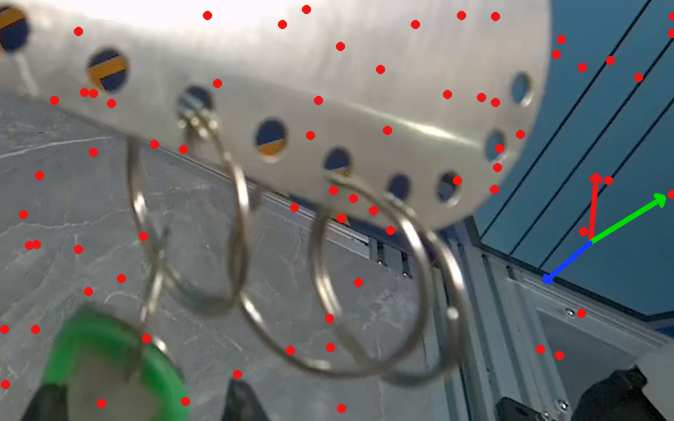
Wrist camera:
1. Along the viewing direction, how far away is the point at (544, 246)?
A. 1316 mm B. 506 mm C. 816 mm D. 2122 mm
C
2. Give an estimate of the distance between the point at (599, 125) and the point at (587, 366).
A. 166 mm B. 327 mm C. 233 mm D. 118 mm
C
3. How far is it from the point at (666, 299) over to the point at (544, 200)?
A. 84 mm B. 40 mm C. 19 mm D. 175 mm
D
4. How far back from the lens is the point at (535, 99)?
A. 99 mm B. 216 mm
A
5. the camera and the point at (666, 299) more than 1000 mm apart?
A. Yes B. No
B
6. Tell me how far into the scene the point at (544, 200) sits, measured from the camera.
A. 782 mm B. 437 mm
A
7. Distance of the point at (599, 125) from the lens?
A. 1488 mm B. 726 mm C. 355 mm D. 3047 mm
B
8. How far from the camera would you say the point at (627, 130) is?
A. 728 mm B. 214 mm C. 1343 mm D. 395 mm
A
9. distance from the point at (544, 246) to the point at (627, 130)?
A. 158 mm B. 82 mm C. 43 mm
A
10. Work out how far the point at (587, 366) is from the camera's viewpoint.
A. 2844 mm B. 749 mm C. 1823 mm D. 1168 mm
B
